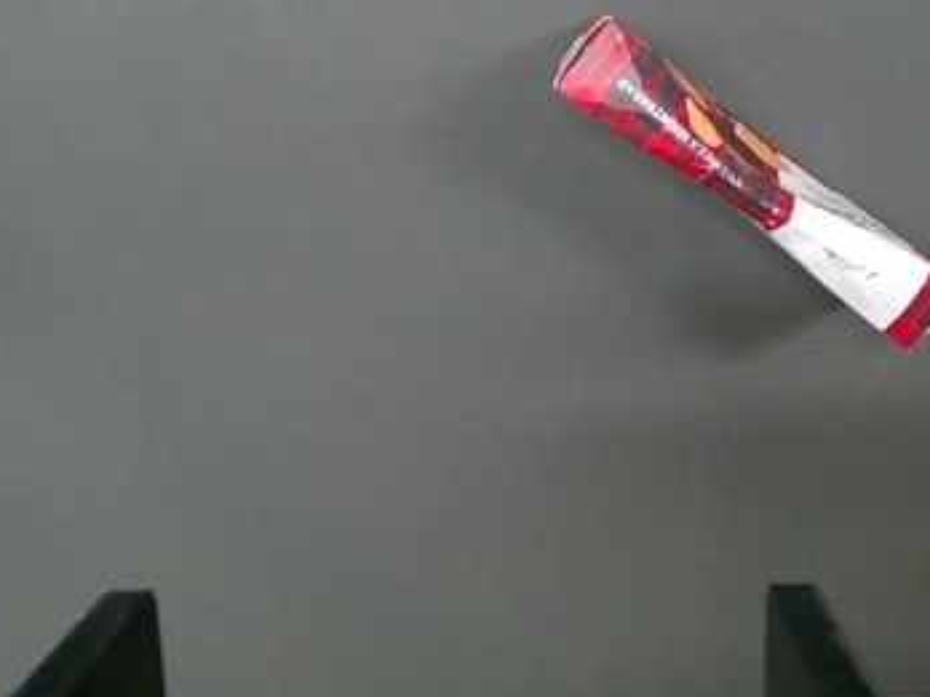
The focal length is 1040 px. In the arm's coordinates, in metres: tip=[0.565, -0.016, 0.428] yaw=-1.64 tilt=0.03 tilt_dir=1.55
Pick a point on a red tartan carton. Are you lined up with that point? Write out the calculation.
Red tartan carton: pixel (615, 76)
Spot straight below the gripper: (527, 231)
Gap right in the picture ≈ 0.043 m
Gap up in the picture ≈ 0.084 m
Picture right, in the arm's axes = (cos(yaw), sin(yaw)) = (cos(-1.64), sin(-1.64)) = (-0.069, -0.998)
Picture up, in the arm's axes = (-sin(yaw), cos(yaw)) = (0.998, -0.069)
Move = gap right × picture right + gap up × picture up = 0.043 × (-0.069, -0.998) + 0.084 × (0.998, -0.069) = (0.081, -0.049) m
Target = tip + move = (0.565, -0.016) + (0.081, -0.049) = (0.646, -0.065) m
Length of the move = √(0.081² + (-0.049)²) = 0.095 m
Lined up (within 0.02 m)? 0.095 ≥ 0.02, so no
